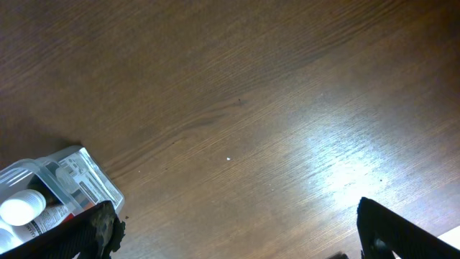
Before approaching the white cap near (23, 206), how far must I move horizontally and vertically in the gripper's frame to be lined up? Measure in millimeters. It's 196 millimeters to the left and 88 millimeters down.
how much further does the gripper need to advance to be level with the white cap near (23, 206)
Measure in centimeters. 9.7 centimeters more.
